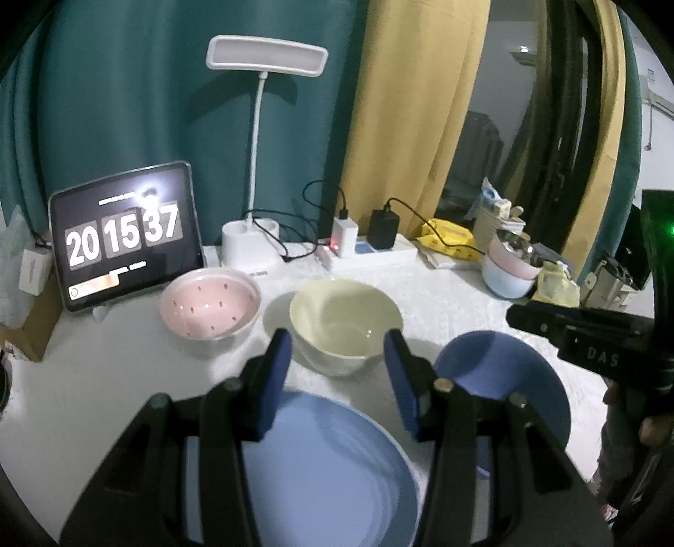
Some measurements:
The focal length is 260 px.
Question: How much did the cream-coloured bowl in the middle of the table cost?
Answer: I can't tell what the bowl cost from this photo.

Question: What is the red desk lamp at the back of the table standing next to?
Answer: The desk lamp is white, not red, and it stands beside the tablet-like screen and the power strip.

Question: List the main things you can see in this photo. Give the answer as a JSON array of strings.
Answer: ["digital clock display", "desk lamp", "spotted bowl", "cream bowl", "large blue plate or dish", "dark blue bowl", "power strip", "plugged-in chargers", "cables", "yellow packet", "stacked bowls", "curtains", "window", "black gripper fingers", "white tabletop"]

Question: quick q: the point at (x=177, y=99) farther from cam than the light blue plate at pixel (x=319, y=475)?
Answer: Yep.

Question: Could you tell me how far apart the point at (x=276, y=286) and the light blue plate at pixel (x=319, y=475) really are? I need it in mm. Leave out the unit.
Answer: 272

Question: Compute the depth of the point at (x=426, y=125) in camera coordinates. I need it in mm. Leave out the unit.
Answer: 376

